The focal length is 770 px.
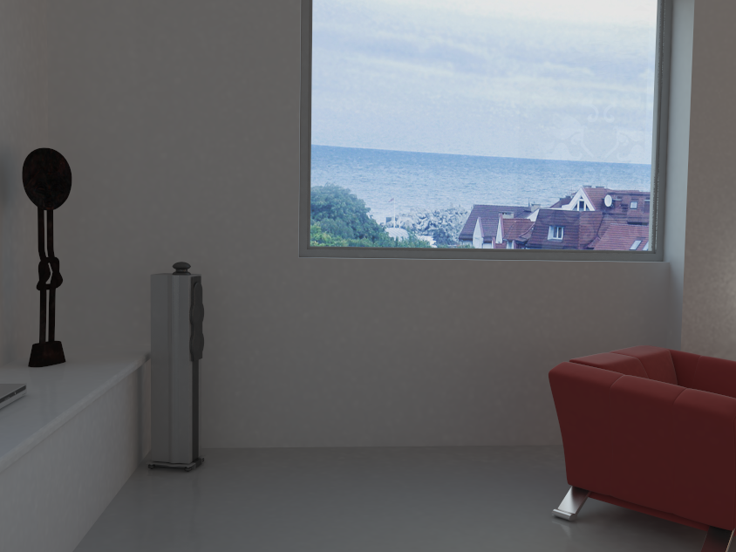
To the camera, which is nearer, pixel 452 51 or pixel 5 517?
pixel 5 517

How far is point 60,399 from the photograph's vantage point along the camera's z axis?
3.29 m

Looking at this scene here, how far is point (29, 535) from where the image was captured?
2822 millimetres

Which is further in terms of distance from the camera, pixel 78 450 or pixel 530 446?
pixel 530 446

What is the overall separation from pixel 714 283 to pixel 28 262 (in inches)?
162

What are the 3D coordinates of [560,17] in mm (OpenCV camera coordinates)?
(1243, -1674, 4967)

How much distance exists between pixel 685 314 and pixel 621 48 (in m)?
1.77

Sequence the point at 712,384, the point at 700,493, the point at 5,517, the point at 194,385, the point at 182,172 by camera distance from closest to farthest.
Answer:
1. the point at 5,517
2. the point at 700,493
3. the point at 712,384
4. the point at 194,385
5. the point at 182,172

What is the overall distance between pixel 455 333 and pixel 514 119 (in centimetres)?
144

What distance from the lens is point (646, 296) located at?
4984mm

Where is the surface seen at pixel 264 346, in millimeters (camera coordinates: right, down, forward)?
(-646, 442, 4855)

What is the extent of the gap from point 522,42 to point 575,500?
2.87m

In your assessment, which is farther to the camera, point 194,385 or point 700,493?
point 194,385

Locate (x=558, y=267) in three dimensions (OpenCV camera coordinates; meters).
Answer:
(1.22, -0.06, 4.94)

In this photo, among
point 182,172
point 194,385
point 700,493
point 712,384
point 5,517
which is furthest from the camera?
point 182,172

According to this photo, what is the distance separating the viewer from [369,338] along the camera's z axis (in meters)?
4.89

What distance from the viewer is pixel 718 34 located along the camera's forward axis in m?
4.70

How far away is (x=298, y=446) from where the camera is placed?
491 centimetres

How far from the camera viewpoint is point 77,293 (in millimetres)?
4766

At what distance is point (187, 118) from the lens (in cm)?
474

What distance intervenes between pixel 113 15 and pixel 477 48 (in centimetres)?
224

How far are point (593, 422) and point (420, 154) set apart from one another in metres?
2.10

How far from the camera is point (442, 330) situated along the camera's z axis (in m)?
4.92
